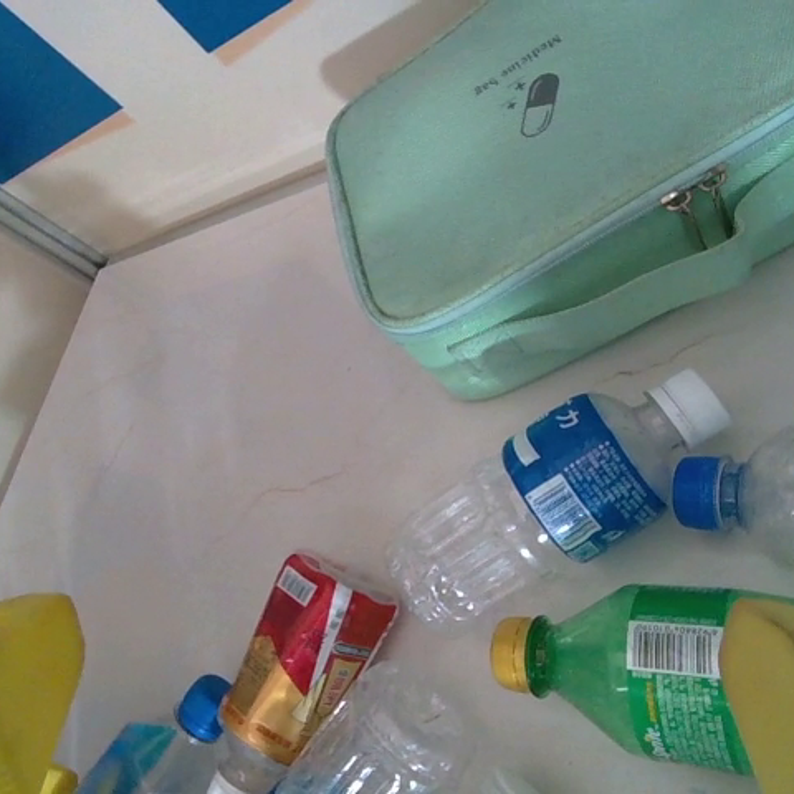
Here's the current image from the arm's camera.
Moving the green yellow-capped bottle near <627, 679> which way, left or right, would make it less off-centre in the picture?
A) right
B) left
=> B
If the blue-labelled white-capped bottle near <569, 488> is going to bump into the red-labelled bottle near <305, 654> by moving sideways, it has to move which way in the picture, left or right?
A) left
B) right
=> A
Suppose a light puff of air blows the red-labelled bottle near <305, 654> slightly toward the camera's left. Do the red-labelled bottle near <305, 654> and the blue-labelled white-capped bottle near <569, 488> end up closer together or further apart?
A) further apart
B) closer together
=> A
